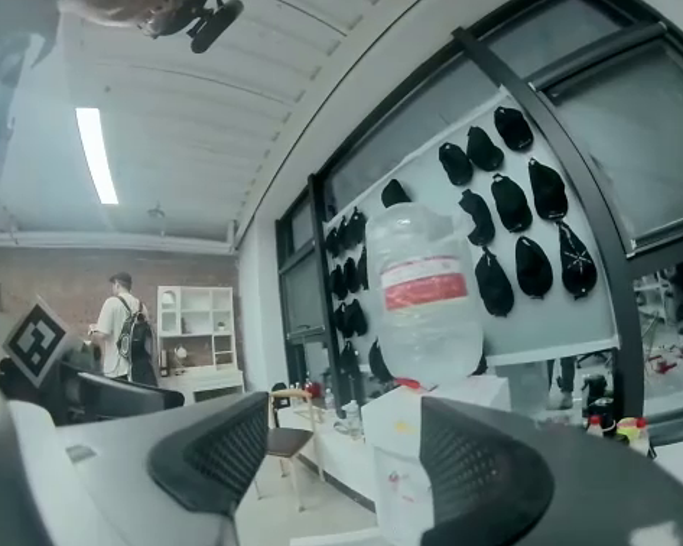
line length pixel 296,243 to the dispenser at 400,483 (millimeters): 2420
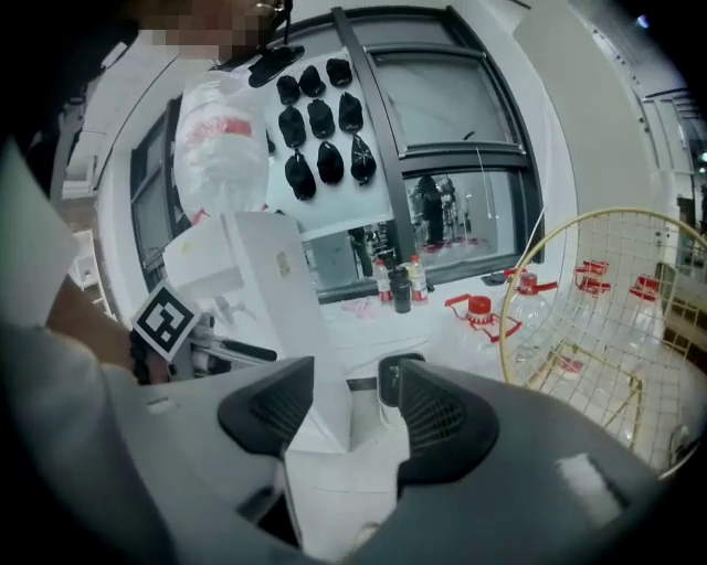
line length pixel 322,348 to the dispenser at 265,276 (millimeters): 322
